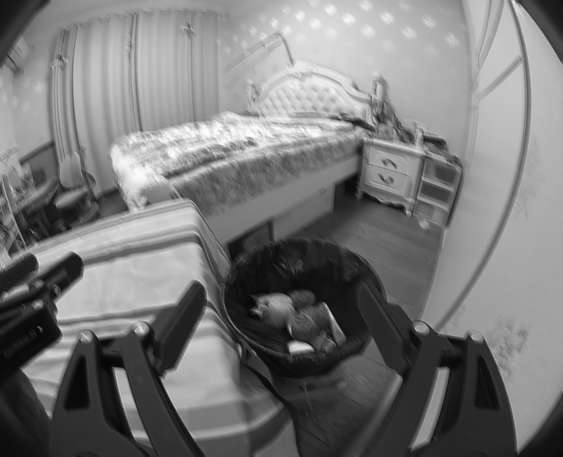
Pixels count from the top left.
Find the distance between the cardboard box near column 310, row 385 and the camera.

1.3 feet

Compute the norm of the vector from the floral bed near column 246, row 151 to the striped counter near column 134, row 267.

2.5 feet

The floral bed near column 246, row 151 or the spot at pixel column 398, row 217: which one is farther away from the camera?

The spot at pixel column 398, row 217

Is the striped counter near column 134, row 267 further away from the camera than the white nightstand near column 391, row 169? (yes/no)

No

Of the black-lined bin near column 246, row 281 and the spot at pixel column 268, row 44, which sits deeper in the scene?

The spot at pixel column 268, row 44

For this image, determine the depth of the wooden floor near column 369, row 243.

4.4 feet

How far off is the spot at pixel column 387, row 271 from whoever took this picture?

3.6 feet

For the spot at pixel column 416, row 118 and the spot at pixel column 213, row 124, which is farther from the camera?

The spot at pixel column 213, row 124

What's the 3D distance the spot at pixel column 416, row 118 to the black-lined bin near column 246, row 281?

6.8 feet

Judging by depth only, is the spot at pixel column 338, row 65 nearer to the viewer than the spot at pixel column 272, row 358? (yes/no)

No

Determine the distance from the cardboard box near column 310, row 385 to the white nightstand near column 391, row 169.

5.4 feet

